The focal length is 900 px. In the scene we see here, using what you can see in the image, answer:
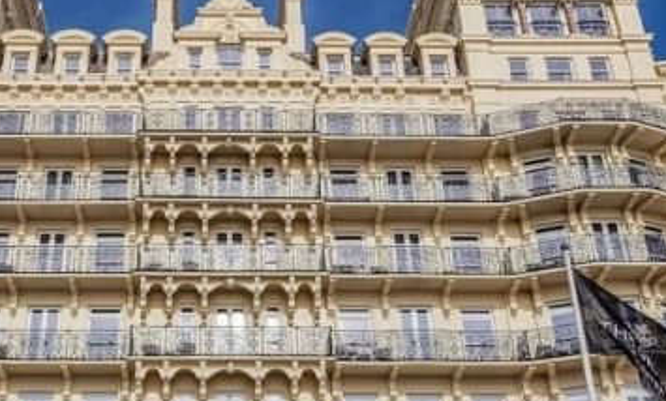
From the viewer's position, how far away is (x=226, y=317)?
94.0 feet

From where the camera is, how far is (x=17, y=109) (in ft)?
104

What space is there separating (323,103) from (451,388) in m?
11.4

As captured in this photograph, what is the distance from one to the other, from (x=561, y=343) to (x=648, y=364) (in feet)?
28.7

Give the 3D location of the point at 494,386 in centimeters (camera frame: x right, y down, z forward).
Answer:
(500, 584, 2843)

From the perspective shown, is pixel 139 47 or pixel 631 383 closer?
pixel 631 383

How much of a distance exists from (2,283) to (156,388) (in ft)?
20.2

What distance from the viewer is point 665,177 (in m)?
32.2

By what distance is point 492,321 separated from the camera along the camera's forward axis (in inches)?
1169

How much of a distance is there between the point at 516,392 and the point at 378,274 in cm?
562

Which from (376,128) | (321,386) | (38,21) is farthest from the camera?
(38,21)

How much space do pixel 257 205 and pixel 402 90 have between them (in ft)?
25.3

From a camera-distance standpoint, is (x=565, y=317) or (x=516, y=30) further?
(x=516, y=30)

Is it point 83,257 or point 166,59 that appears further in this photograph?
point 166,59

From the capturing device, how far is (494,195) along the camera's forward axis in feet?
103

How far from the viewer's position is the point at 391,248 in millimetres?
29890

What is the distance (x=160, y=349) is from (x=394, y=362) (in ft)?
23.6

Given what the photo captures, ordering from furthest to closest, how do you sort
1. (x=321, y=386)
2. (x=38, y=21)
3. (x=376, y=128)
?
(x=38, y=21)
(x=376, y=128)
(x=321, y=386)

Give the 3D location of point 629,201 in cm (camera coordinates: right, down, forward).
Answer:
(964, 11, 3112)

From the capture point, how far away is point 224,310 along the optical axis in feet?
94.3

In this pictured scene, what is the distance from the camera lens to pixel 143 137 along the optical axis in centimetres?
3049

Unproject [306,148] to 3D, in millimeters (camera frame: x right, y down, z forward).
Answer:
(-939, -1738, 31204)

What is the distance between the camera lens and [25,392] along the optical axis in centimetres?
2660
